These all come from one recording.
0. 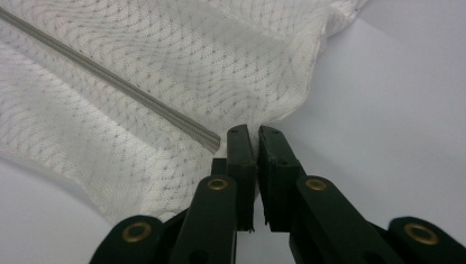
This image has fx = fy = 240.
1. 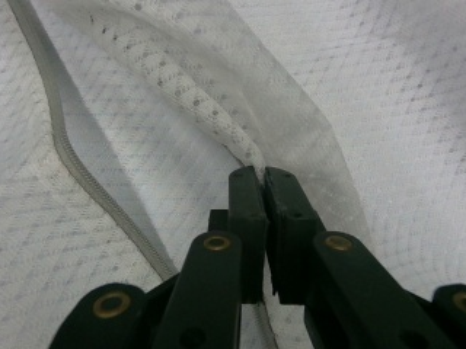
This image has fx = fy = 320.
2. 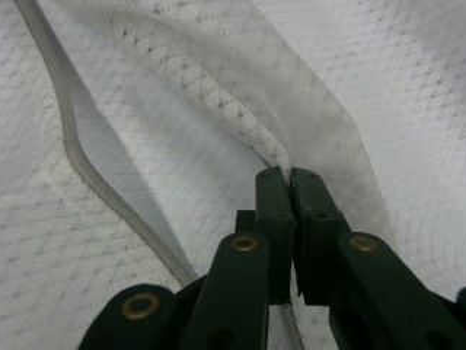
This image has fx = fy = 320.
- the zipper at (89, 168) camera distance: 11.7 centimetres.
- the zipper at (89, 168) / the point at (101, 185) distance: 0.8 centimetres.
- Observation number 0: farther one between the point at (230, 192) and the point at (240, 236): The point at (240, 236).
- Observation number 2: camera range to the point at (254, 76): 12.7 centimetres.
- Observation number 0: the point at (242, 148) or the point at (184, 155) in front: The point at (242, 148).
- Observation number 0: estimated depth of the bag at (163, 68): 13.6 centimetres.
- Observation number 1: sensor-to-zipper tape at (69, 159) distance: 11.5 centimetres.
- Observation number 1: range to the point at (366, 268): 6.3 centimetres.
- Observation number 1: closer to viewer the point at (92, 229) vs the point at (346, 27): The point at (92, 229).
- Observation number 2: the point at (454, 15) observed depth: 13.4 centimetres.
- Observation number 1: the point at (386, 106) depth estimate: 15.7 centimetres.
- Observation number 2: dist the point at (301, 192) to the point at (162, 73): 7.1 centimetres.
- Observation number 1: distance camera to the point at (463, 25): 13.8 centimetres.
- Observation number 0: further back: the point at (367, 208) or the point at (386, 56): The point at (386, 56).
